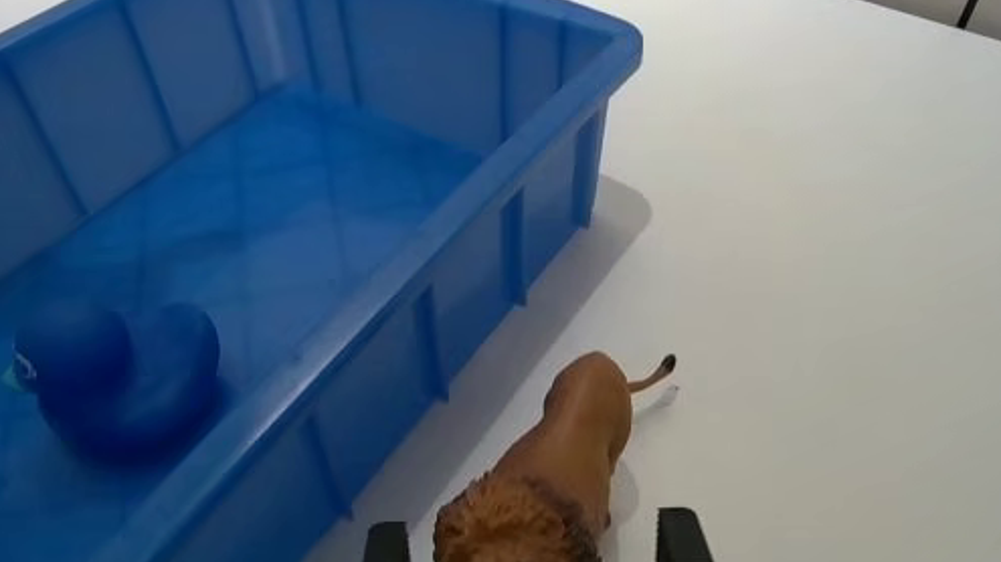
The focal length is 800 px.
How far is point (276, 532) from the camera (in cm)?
19.5
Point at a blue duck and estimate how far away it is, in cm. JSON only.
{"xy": [120, 370], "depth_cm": 21.8}
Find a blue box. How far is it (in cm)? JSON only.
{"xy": [304, 191], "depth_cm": 31.3}
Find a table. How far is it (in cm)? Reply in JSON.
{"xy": [919, 261], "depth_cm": 29.7}
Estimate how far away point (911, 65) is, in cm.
38.3
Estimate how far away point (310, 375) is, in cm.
17.2
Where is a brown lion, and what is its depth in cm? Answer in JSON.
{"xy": [551, 488], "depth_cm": 16.2}
